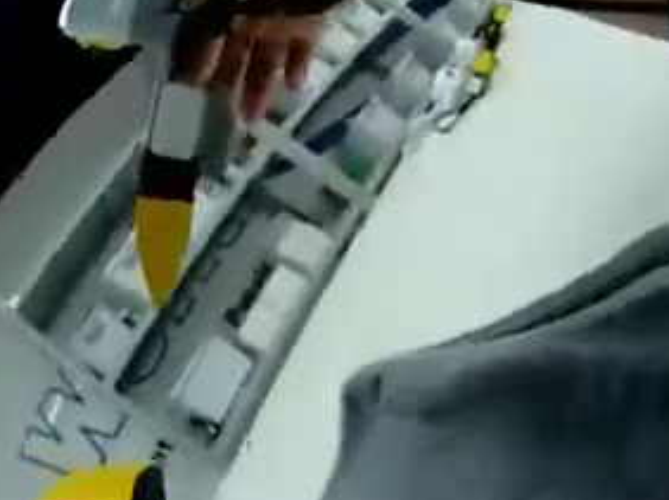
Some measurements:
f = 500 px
Prompt: Estimate depth: the spot at <319, 453>. Don't use digits.
Response: Fifty-two centimetres.

Prompt: Estimate depth: the spot at <378, 1>. Don't use digits.
Response: Three hundred thirty centimetres.

Prompt: What depth does the camera see the spot at <354, 81> at? Don't use digits.
Response: Three hundred seventy-nine centimetres.

Prompt: Looking at this photo, what's the depth of the spot at <665, 368>? Don't use digits.
Response: Fourteen centimetres.

Prompt: what depth is the spot at <409, 250> at
Don't use digits.
Response: Sixty-nine centimetres.

Prompt: Depth check: which is nearer the camera, the spot at <283, 15> or the spot at <53, 335>?
Response: The spot at <283, 15>.

Prompt: how far is the spot at <665, 368> from the spot at <378, 1> in real life
Don't use digits.
Response: Three hundred sixty-four centimetres.

Prompt: Find the real distance, not the image one, between the spot at <319, 453> and the spot at <283, 15>. Don't use digits.
Response: Forty-four centimetres.

